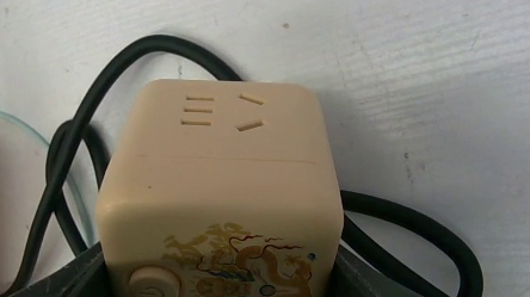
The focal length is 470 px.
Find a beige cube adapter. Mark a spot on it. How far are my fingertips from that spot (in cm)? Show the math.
Where the fingertips would meet: at (220, 247), depth ~ 14.9 cm
Beige cube adapter: at (219, 214), depth ~ 10.4 cm
Forward = object depth - fingertip depth = 10.4 - 14.9 = -4.5 cm
Right of the fingertips ~ 0.0 cm
Down from the fingertips ~ -1.3 cm
Total distance = sqrt(forward**2 + right**2 + down**2) = sqrt((-4.5)**2 + 0.0**2 + (-1.3)**2) = 4.7 cm
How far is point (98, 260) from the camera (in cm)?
12.0
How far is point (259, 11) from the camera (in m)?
0.178
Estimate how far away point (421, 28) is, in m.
0.155
